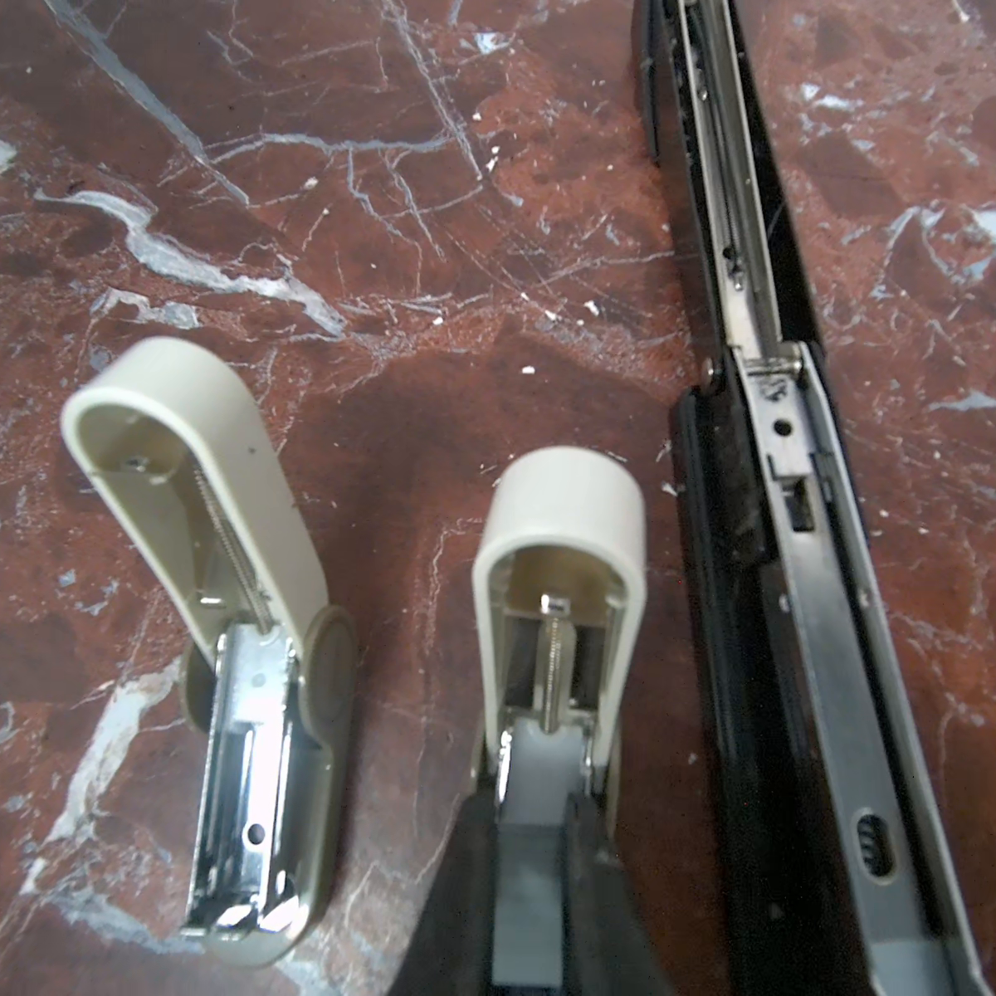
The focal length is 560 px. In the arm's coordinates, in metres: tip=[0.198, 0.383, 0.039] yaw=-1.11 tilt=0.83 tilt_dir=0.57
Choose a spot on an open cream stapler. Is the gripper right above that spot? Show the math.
Open cream stapler: at (212, 483)
Where the gripper would land: (514, 822)
Offset right in the image ≈ -0.042 m
Offset up in the image ≈ 0.048 m
Image right, in the arm's axes = (cos(yaw), sin(yaw)) = (cos(-1.11), sin(-1.11)) = (0.445, -0.896)
Image up, in the arm's axes = (-sin(yaw), cos(yaw)) = (0.896, 0.445)
Move = offset right × image right + offset up × image up = -0.042 × (0.445, -0.896) + 0.048 × (0.896, 0.445) = (0.024, 0.059) m
Goal = tip + move = (0.198, 0.383) + (0.024, 0.059) = (0.222, 0.442) m
Distance to move = √(0.024² + 0.059²) = 0.064 m
Lined up (within 0.02 m)? 0.064 ≥ 0.02, so no
